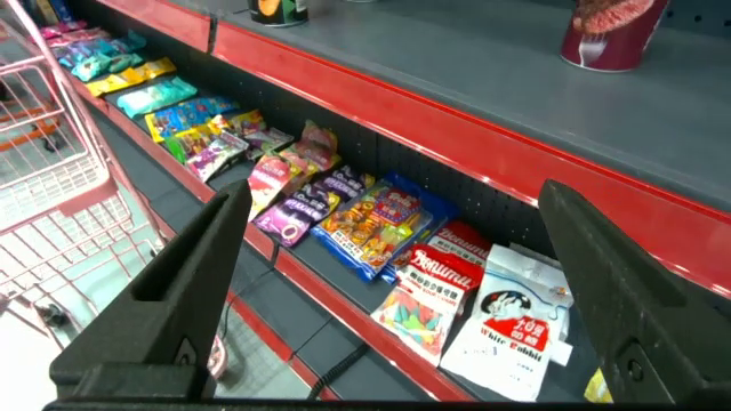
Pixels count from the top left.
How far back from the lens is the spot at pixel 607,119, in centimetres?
Estimated at 27.0 cm.
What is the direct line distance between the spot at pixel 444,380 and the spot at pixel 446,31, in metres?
It comes to 0.469 m.
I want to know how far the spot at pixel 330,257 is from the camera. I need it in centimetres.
I'd estimate 70.5 cm.
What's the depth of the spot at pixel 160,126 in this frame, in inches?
Estimated at 39.1 in.
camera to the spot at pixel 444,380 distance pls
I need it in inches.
I'd say 21.8 in.
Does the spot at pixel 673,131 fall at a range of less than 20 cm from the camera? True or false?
false
